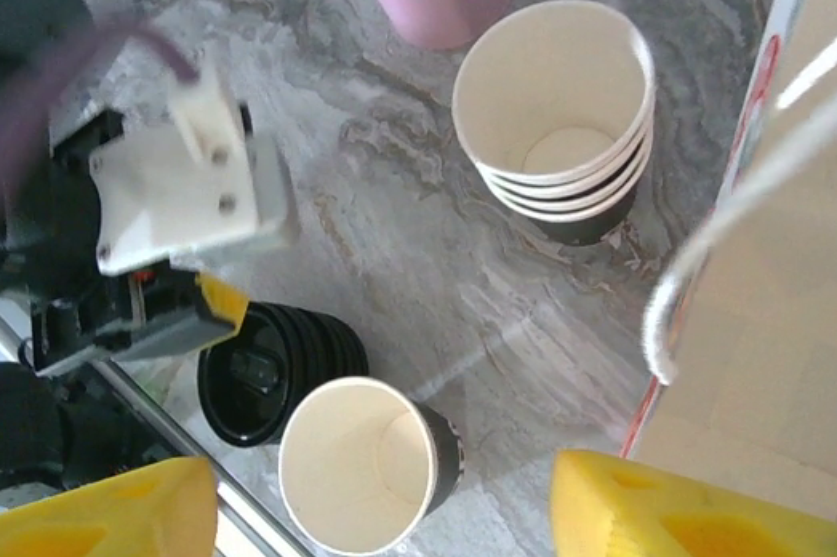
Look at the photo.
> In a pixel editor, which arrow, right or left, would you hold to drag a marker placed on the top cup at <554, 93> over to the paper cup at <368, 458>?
left
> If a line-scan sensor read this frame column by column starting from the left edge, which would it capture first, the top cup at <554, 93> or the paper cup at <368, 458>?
the paper cup
